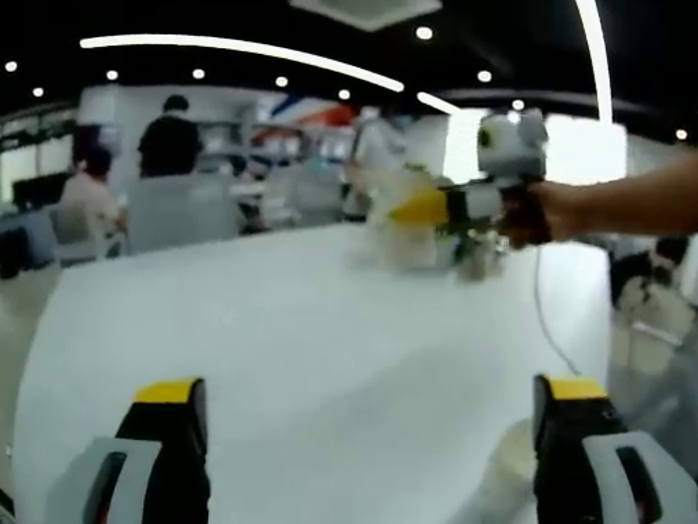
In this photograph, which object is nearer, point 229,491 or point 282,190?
point 229,491

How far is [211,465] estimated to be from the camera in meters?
0.234

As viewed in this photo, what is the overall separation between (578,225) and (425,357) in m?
0.312

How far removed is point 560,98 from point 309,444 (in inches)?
208.44

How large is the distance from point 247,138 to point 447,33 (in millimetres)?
3763

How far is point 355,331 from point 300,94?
592.3cm

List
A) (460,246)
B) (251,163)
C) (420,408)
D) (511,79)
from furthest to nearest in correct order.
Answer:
1. (251,163)
2. (511,79)
3. (460,246)
4. (420,408)

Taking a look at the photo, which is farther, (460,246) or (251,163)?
(251,163)

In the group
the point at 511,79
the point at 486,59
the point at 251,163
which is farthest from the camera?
the point at 251,163

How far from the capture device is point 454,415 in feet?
1.082

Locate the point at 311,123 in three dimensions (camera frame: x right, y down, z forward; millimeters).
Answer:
(-799, -2833, 5530)

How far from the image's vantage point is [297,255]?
93.0 centimetres

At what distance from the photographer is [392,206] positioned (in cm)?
25.8

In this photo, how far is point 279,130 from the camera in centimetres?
515.6

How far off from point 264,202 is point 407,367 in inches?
99.67

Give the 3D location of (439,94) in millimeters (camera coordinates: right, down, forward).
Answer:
(1709, -3213, 4791)

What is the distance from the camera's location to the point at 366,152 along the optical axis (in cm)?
155.1

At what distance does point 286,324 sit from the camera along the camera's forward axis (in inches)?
21.11

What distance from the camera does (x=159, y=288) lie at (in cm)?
61.7

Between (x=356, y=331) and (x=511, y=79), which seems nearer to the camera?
(x=356, y=331)

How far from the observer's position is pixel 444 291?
2.345 feet

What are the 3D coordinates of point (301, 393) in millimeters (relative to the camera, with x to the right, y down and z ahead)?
(-66, 178, 367)

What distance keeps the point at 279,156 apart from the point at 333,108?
1707 mm
